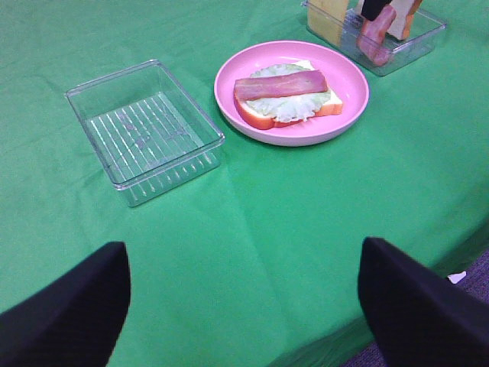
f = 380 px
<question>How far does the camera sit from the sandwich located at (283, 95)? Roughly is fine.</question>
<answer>51 cm</answer>
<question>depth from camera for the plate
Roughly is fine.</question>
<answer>55 cm</answer>
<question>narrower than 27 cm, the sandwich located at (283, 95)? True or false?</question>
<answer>true</answer>
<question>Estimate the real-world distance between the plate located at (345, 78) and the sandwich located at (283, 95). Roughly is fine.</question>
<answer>11 cm</answer>
